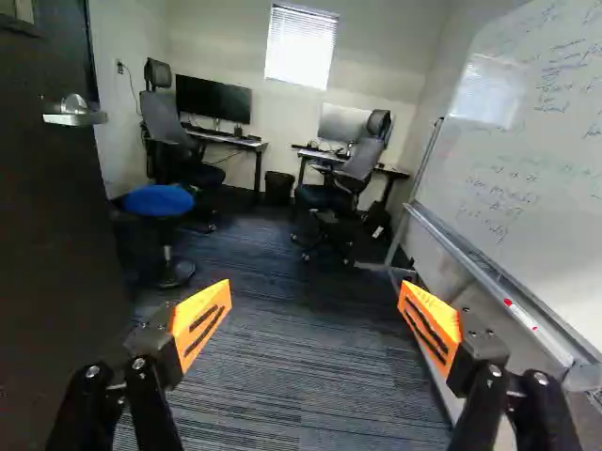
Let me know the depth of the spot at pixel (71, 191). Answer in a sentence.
The estimated depth of the spot at pixel (71, 191) from the camera is 0.6 m.

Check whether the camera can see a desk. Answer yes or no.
Yes.

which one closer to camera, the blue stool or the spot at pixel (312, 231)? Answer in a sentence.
Of the blue stool and the spot at pixel (312, 231), the shallower in depth is the blue stool.

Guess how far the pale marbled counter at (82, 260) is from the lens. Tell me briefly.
I can't spot any pale marbled counter.

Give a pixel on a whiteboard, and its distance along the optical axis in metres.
(527, 142), 0.8 m

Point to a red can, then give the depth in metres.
This image doesn't seem to have a red can in it.

